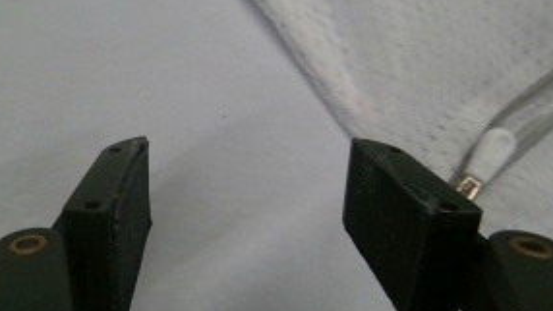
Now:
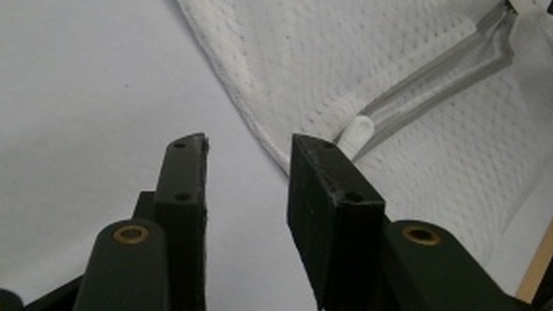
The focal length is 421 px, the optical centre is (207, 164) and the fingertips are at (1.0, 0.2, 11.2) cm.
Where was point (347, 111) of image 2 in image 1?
[474, 121]
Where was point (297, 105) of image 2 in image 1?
[416, 121]
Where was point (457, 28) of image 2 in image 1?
out of view
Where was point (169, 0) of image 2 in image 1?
[263, 21]
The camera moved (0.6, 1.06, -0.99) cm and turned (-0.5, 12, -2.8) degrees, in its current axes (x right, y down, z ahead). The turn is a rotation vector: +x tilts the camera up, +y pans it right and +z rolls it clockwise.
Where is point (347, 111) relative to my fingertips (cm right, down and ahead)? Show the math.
Match in image 1: (474, 121)
Lens distortion: small
Without the rotation = (474, 121) rotated by (0.5, -12, 2.8) degrees = (365, 132)
Shift in y = 132 − 111 = 21 px
Pixels from centre = 132 − 164 = -32 px
Depth = (focal length × move down − pixels from centre × move ahead) ÷ shift = (421 × 1.06 − (-32) × (-0.99)) ÷ 21 = (446.26 − 31.68) ÷ 21 = 414.58 ÷ 21 = 19.7 cm
Right of the camera = (x − centre x) × depth ÷ focal length = (347 − 207) × 19.7 ÷ 421 = 6.6 cm
Down from the camera = (y − centre y) × depth ÷ focal length = (111 − 164) × 19.7 ÷ 421 = -2.5 cm
From the fingertips = (right, down, depth) − fingertips = (6.6, -2.5, 19.7) − (1.0, 0.2, 11.2) = (5.6, -2.7, 8.5) cm
Would closing now pinch that exact spot? no
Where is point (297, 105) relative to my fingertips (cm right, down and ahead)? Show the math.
Match in image 1: (416, 121)
Lens distortion: small
Without the rotation = (416, 121) rotated by (0.5, -12, 2.8) degrees = (317, 128)
Shift in y = 128 − 105 = 23 px
Pixels from centre = 128 − 164 = -36 px
Depth = (focal length × move down − pixels from centre × move ahead) ÷ shift = (421 × 1.06 − (-36) × (-0.99)) ÷ 23 = (446.26 − 35.64) ÷ 23 = 410.62 ÷ 23 = 17.9 cm
Right of the camera = (x − centre x) × depth ÷ focal length = (297 − 207) × 17.9 ÷ 421 = 3.8 cm
Down from the camera = (y − centre y) × depth ÷ focal length = (105 − 164) × 17.9 ÷ 421 = -2.5 cm
From the fingertips = (right, down, depth) − fingertips = (3.8, -2.5, 17.9) − (1.0, 0.2, 11.2) = (2.8, -2.7, 6.7) cm
Would closing now pinch that exact spot? no
